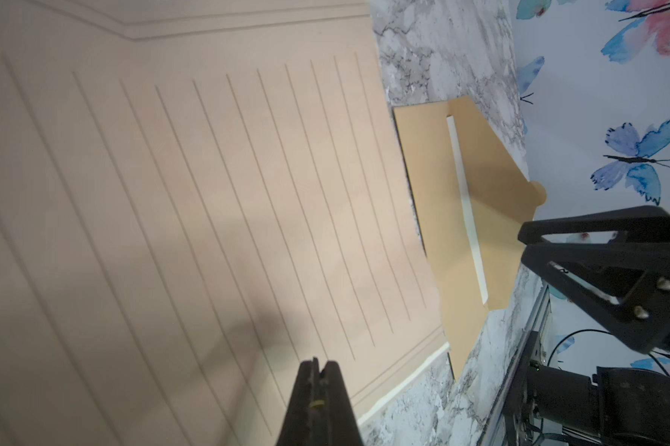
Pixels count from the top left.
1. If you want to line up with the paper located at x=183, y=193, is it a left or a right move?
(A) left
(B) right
A
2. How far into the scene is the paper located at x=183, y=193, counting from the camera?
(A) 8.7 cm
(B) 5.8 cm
A
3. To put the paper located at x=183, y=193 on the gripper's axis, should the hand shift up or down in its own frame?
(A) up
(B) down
A
